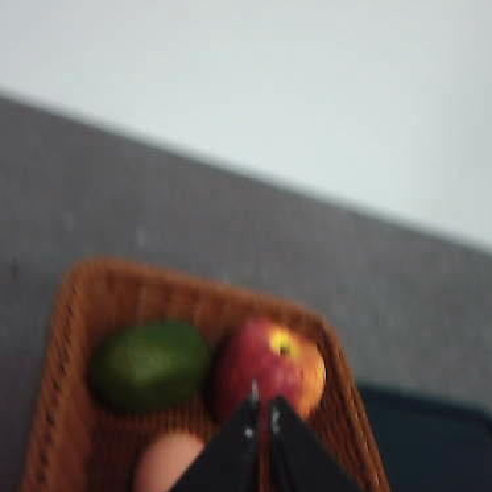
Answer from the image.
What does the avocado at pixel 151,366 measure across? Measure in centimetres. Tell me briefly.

Width-wise, the avocado at pixel 151,366 comes in at 5.1 cm.

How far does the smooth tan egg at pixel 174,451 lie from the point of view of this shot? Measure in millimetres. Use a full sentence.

The smooth tan egg at pixel 174,451 appears at a camera distance of 323 mm.

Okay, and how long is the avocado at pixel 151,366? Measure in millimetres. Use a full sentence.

The maximum extent of the avocado at pixel 151,366 is roughly 74 mm.

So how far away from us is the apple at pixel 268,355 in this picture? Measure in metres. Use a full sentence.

Measured from the camera, the apple at pixel 268,355 is 0.366 m away.

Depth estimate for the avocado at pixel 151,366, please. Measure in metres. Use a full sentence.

In this image, the depth of the avocado at pixel 151,366 is roughly 0.349 m.

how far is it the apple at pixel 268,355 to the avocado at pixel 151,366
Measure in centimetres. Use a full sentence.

Measured in 3D, the distance from the apple at pixel 268,355 to the avocado at pixel 151,366 is 7.1 cm.

